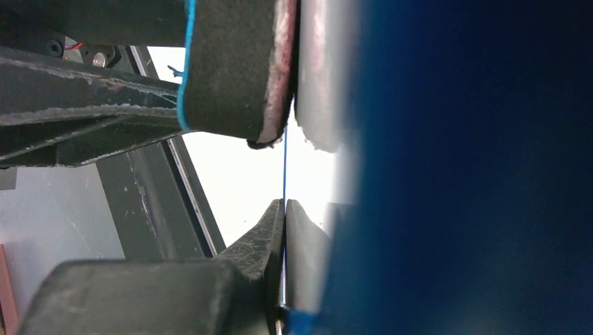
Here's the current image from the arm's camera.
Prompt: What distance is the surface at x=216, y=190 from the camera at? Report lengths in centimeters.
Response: About 34.3 cm

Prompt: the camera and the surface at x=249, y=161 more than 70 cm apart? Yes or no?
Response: No

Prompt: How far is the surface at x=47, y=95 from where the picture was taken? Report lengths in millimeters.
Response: About 54 mm

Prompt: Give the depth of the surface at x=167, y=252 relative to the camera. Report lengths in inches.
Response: About 14.8 in

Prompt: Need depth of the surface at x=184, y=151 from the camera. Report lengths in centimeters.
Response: About 36.9 cm

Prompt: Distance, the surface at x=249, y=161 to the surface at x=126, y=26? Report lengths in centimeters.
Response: About 23.6 cm

